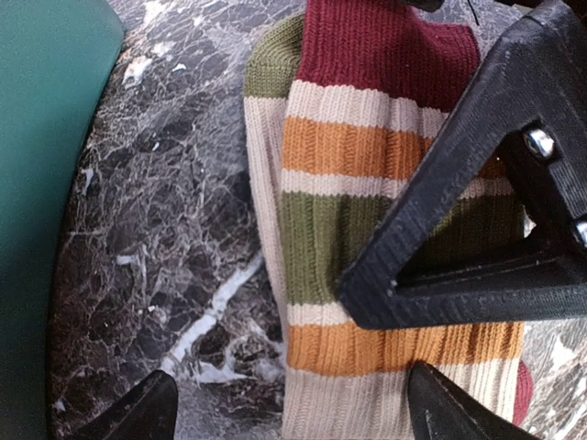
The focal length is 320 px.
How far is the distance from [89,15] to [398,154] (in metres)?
0.12

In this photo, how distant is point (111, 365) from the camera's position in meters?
0.11

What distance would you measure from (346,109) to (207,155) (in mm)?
52

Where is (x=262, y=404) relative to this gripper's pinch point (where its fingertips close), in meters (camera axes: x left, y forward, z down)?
(0.011, 0.010, 0.014)

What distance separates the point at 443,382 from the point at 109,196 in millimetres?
136

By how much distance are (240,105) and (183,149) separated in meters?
0.03

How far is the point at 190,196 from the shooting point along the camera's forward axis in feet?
0.36

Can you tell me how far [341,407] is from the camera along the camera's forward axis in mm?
89

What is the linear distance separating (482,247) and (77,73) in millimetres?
156

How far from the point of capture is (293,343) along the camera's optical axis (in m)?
0.09

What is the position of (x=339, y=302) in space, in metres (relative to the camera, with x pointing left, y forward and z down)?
(-0.016, 0.088, 0.023)

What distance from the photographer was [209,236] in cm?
10.9

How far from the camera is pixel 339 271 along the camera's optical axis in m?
0.09

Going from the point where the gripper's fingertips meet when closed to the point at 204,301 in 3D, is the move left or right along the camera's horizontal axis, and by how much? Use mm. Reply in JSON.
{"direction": "left", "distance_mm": 31}

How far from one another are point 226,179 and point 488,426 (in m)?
0.11

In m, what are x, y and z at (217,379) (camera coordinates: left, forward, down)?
(0.025, 0.105, 0.059)

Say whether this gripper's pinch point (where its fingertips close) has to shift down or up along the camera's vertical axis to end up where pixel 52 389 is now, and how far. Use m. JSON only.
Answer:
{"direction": "down", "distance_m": 0.031}

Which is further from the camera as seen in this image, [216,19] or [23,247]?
[216,19]

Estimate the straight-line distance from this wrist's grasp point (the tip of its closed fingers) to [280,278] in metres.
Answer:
0.04

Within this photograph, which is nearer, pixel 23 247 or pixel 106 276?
pixel 23 247

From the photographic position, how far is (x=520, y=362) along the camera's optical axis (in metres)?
0.08

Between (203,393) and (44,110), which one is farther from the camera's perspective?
(203,393)

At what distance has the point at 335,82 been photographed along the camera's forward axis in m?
0.09

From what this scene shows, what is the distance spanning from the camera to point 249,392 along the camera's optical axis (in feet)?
0.34

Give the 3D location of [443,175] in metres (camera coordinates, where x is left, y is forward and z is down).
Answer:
(-0.034, 0.062, -0.010)
